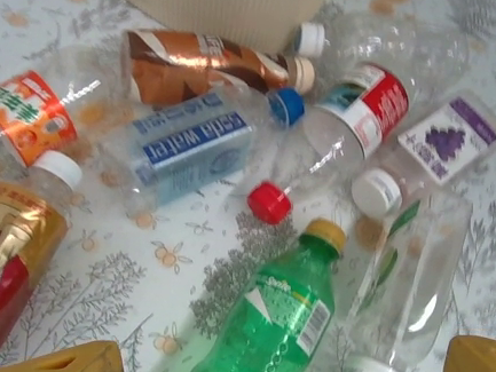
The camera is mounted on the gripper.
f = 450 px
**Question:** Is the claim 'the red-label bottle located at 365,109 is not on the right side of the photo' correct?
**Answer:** no

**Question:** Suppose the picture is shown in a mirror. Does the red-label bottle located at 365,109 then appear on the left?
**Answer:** yes

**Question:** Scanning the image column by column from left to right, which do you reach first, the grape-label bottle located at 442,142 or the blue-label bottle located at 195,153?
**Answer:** the blue-label bottle

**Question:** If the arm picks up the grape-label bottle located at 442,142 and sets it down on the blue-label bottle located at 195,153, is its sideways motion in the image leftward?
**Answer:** yes

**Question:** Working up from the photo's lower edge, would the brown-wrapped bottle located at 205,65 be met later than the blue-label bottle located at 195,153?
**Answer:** yes

